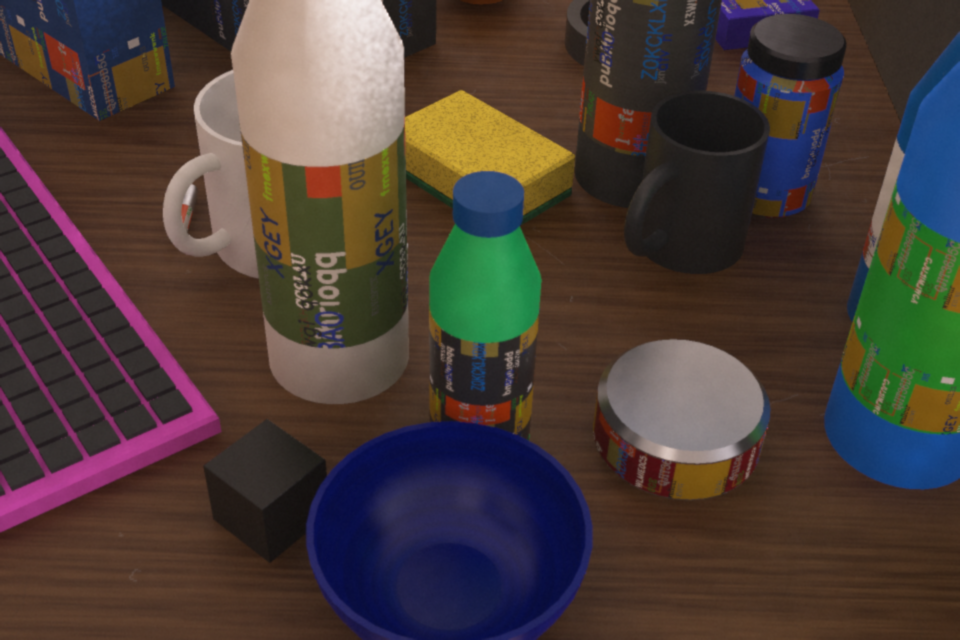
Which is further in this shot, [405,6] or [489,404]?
[405,6]

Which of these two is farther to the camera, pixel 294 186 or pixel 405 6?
pixel 405 6

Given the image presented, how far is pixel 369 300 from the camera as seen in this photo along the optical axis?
60.1cm

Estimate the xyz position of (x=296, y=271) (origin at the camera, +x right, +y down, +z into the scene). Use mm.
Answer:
(-87, -23, 583)

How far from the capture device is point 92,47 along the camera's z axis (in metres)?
0.80

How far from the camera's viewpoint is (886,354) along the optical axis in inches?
22.34

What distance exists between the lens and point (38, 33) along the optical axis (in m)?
0.83

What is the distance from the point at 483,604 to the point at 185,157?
39.8 cm

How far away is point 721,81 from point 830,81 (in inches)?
7.46

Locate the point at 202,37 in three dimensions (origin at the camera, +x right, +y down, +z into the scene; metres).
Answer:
(-0.208, -0.212, 0.920)

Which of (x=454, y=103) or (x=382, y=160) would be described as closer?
(x=382, y=160)

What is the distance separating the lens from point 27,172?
0.76 metres

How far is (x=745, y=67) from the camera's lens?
2.362ft

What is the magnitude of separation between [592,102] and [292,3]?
0.28m

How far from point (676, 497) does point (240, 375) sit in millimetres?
238

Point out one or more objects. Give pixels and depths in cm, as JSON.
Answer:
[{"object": "sponge", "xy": [484, 145], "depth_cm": 76.6}, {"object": "jar", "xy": [792, 104], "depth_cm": 70.8}]

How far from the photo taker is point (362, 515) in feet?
1.84

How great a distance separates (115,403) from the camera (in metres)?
0.61
